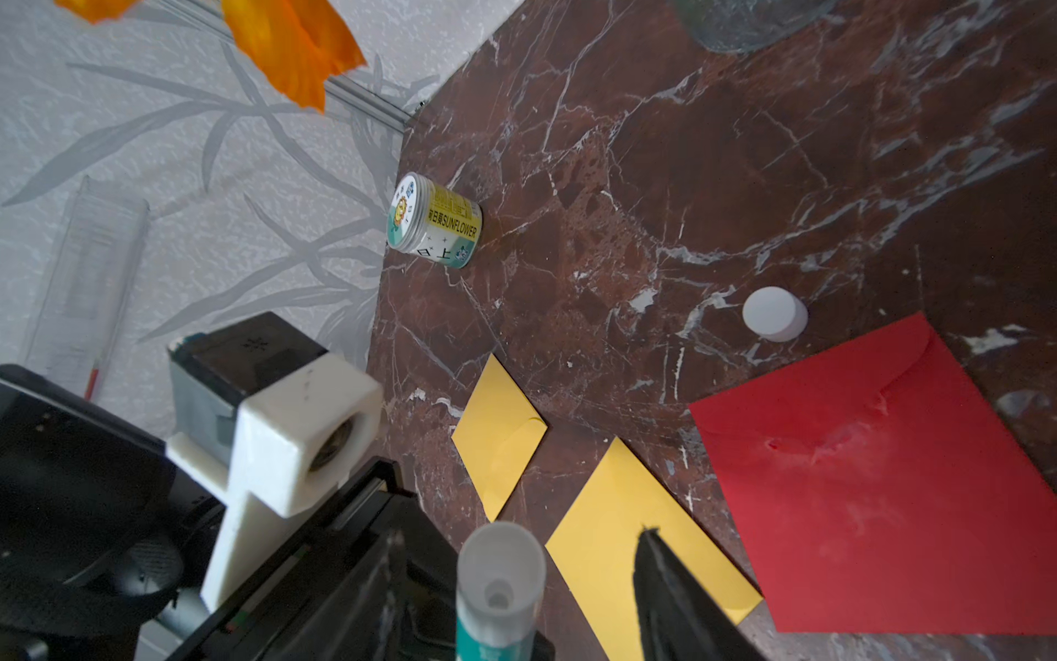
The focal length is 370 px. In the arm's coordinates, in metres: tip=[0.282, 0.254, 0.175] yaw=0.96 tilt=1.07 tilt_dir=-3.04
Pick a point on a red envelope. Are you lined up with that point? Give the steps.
Red envelope: at (875, 457)
Spot straight below the gripper: (531, 542)
Offset right in the picture ≈ 0.049 m
Offset up in the picture ≈ 0.019 m
Picture right, in the arm's axes = (cos(yaw), sin(yaw)) = (cos(0.96), sin(0.96)) = (0.574, 0.819)
Picture up, in the arm's axes = (-sin(yaw), cos(yaw)) = (-0.819, 0.574)
Move = offset right · picture right + offset up · picture up = 0.049 · (0.574, 0.819) + 0.019 · (-0.819, 0.574) = (0.013, 0.051) m
Target = tip + move = (0.282, 0.254) + (0.013, 0.051) = (0.295, 0.305) m
Length of the move = √(0.013² + 0.051²) = 0.053 m
Lined up (within 0.02 m)? 0.053 ≥ 0.02, so no
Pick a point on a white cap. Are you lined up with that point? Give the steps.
White cap: at (774, 313)
Spot straight below the gripper: (531, 542)
Offset right in the picture ≈ 0.026 m
Offset up in the picture ≈ 0.084 m
Picture right, in the arm's axes = (cos(yaw), sin(yaw)) = (cos(0.96), sin(0.96)) = (0.574, 0.819)
Picture up, in the arm's axes = (-sin(yaw), cos(yaw)) = (-0.819, 0.574)
Move = offset right · picture right + offset up · picture up = 0.026 · (0.574, 0.819) + 0.084 · (-0.819, 0.574) = (-0.054, 0.070) m
Target = tip + move = (0.282, 0.254) + (-0.054, 0.070) = (0.228, 0.324) m
Length of the move = √((-0.054)² + 0.070²) = 0.088 m
Lined up (within 0.02 m)? 0.088 ≥ 0.02, so no
